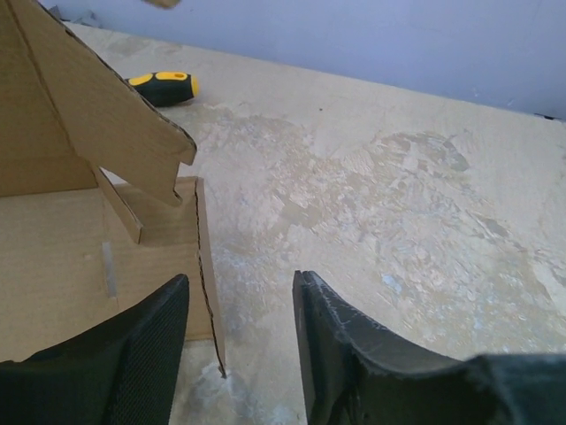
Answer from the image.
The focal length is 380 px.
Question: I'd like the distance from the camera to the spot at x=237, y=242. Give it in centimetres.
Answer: 25.8 cm

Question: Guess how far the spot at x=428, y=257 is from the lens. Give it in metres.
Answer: 0.259 m

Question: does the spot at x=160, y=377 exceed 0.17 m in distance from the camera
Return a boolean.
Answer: False

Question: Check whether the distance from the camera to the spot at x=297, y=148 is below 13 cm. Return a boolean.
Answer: False

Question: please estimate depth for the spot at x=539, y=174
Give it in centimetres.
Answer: 32.4 cm

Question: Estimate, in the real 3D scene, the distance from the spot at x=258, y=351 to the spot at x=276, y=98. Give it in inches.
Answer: 10.2 in

